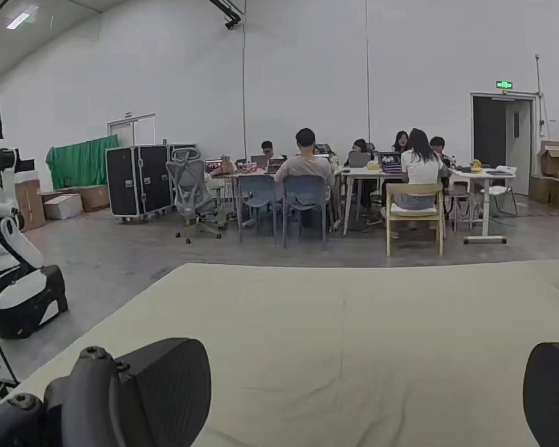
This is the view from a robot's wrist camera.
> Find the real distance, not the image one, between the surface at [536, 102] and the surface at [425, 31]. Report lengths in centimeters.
Approximately 280.1 cm.
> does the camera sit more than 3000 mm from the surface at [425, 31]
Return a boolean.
True
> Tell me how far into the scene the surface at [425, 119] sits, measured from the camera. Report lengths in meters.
Approximately 5.259 m.
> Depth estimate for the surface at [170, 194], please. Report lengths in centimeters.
Approximately 589.4 cm.
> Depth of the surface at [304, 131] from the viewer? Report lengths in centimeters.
Approximately 305.9 cm.
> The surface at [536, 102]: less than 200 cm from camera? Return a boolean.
False
